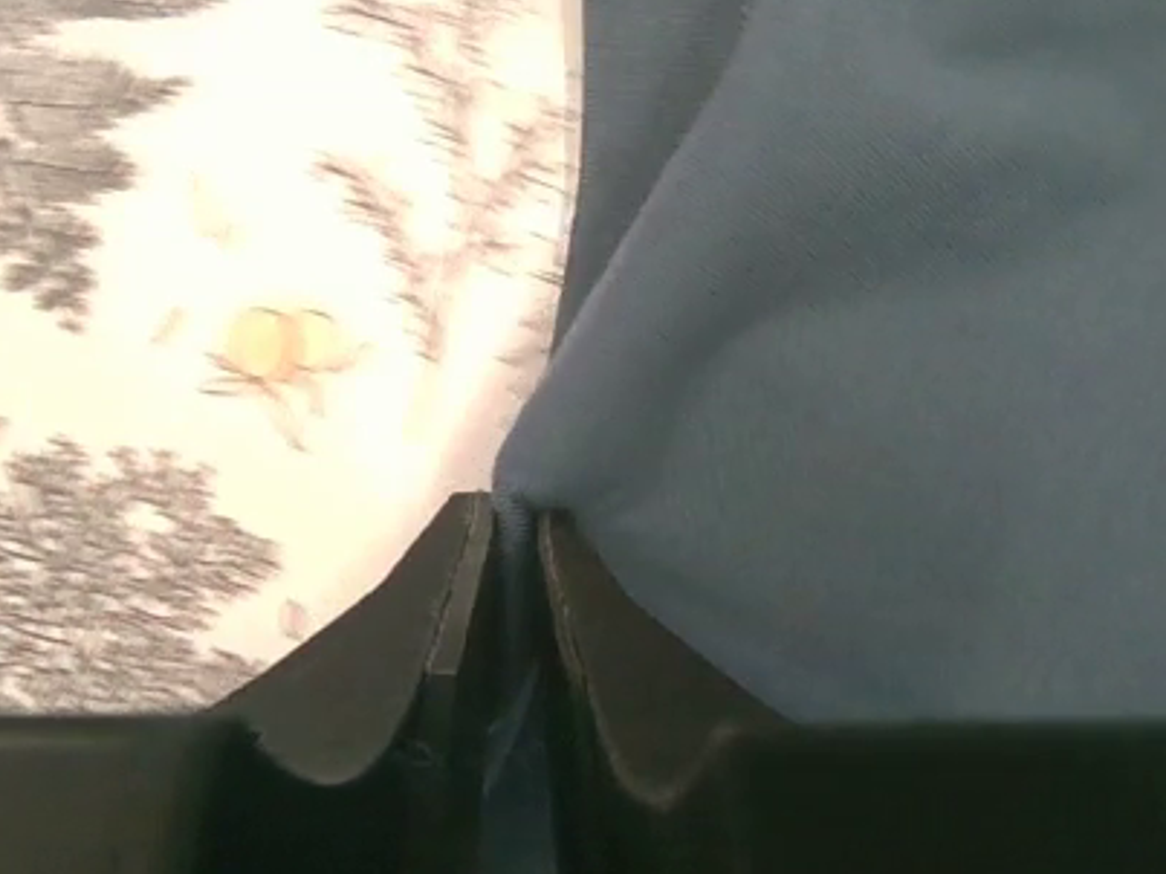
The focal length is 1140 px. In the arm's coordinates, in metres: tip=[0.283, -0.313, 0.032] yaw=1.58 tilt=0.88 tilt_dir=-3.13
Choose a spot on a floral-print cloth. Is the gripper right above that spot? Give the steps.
Floral-print cloth: pixel (94, 59)
Spot straight below the gripper: (508, 520)
Offset right in the image ≈ -0.061 m
Offset up in the image ≈ 0.066 m
Image right, in the arm's axes = (cos(yaw), sin(yaw)) = (cos(1.58), sin(1.58)) = (-0.009, 1.000)
Image up, in the arm's axes = (-sin(yaw), cos(yaw)) = (-1.000, -0.009)
Move = offset right · image right + offset up · image up = -0.061 · (-0.009, 1.000) + 0.066 · (-1.000, -0.009) = (-0.065, -0.062) m
Target = tip + move = (0.283, -0.313) + (-0.065, -0.062) = (0.218, -0.375) m
Distance to move = √((-0.065)² + (-0.062)²) = 0.090 m
Lined up (within 0.02 m)? 0.090 ≥ 0.02, so no
